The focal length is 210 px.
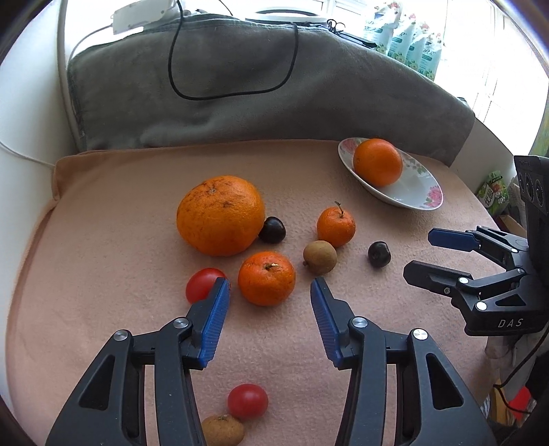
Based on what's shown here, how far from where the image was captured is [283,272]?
13.9 centimetres

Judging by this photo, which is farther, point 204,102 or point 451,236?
point 204,102

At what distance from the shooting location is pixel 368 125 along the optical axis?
300 mm

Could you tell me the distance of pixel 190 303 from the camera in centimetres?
13.2

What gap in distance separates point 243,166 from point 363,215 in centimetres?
16.2

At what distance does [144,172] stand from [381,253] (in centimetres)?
29.4

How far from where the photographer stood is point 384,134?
0.322m

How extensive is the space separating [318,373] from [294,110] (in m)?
0.291

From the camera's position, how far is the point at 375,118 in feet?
0.952

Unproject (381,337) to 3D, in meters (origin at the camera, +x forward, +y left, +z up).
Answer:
(0.063, -0.041, -0.041)

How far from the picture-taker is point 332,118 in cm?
27.7

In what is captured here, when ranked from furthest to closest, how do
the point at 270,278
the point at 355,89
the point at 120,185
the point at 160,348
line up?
the point at 355,89 > the point at 120,185 > the point at 270,278 > the point at 160,348

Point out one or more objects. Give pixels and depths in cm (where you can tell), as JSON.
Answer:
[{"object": "small mandarin", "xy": [267, 278], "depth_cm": 13.5}, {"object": "tan longan-like fruit", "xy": [320, 257], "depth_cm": 16.2}, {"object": "cherry tomato", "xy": [248, 400], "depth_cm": 8.8}, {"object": "small brownish fruit", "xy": [222, 431]}, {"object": "stemmed mandarin", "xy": [335, 225], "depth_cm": 17.9}, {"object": "big rough orange", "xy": [220, 215], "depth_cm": 14.6}]

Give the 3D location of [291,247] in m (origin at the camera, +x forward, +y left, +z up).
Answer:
(0.190, -0.019, -0.018)

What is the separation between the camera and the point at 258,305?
0.150 metres

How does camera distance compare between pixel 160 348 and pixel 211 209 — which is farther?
pixel 211 209

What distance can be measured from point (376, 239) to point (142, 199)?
0.264 meters

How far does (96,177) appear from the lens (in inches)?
8.74
